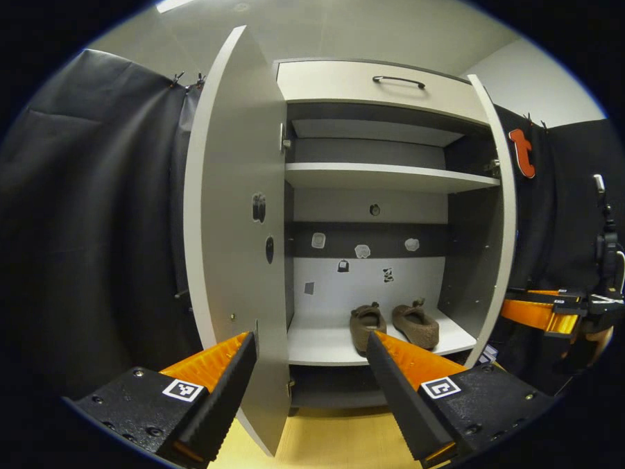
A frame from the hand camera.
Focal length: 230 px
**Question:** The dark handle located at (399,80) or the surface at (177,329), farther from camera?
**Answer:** The surface at (177,329).

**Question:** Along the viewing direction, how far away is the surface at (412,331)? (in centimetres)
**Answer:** About 41.7 cm.

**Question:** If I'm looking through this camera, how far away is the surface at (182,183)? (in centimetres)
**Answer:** About 60.1 cm.

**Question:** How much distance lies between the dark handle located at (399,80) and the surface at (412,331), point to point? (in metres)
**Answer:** About 0.608 m.

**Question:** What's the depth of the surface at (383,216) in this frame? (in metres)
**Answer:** About 0.642 m.

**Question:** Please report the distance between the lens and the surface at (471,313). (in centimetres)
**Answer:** About 43.7 cm.

